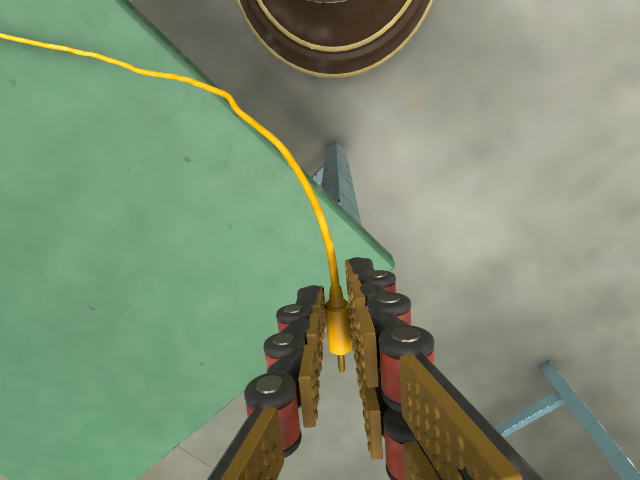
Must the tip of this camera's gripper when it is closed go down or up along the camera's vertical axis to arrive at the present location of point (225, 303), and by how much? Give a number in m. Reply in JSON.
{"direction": "down", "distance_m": 0.041}

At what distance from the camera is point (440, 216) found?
1277 millimetres

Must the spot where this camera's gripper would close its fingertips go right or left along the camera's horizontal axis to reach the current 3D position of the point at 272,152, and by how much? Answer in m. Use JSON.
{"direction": "left", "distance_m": 0.056}

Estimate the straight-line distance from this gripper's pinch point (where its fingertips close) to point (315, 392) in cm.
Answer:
5.6

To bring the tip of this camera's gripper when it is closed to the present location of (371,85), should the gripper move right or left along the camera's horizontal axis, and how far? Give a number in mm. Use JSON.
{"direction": "right", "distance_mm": 154}

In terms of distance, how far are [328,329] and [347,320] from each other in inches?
0.45

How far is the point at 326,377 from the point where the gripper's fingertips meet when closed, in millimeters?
1536

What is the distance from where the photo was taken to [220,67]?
1110 millimetres

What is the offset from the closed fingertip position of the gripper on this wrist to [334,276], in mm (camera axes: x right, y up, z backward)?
(-1, 18, -8)

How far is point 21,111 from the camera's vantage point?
1.147 feet

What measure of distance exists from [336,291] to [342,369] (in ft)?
0.162

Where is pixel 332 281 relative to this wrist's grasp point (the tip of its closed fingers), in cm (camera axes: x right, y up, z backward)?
(-0.2, 1.5, -0.9)

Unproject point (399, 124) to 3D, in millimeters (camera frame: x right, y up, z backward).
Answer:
(259, 376, -1159)

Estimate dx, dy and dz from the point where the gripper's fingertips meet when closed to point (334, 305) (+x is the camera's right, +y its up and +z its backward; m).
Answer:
(-0.001, 0.003, -0.012)

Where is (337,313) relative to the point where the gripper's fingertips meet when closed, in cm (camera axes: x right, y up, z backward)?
(0.1, -0.1, -1.0)

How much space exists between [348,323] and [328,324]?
0.033ft

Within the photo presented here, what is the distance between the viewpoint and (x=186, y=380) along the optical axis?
0.480 meters

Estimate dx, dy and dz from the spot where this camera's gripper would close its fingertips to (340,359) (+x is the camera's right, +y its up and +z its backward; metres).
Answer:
(0.003, -0.029, -0.026)

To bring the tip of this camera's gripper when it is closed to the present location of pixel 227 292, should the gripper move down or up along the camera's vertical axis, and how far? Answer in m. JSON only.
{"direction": "down", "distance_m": 0.027}

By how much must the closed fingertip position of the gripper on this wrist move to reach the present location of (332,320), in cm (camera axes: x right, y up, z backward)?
(-0.2, -0.5, -1.2)
